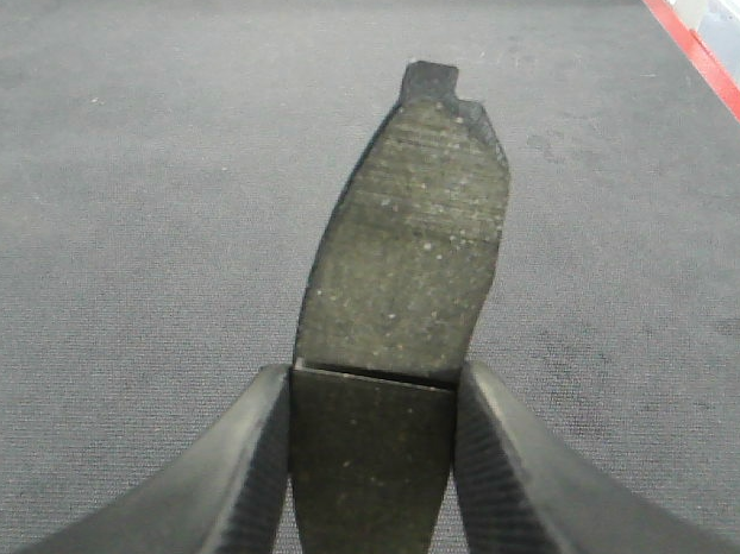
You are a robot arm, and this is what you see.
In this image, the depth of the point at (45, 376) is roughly 35.7cm.
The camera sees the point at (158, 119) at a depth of 55.5cm.
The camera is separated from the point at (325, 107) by 57.0cm.
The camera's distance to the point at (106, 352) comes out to 36.8cm.
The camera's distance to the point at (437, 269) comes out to 11.0cm.
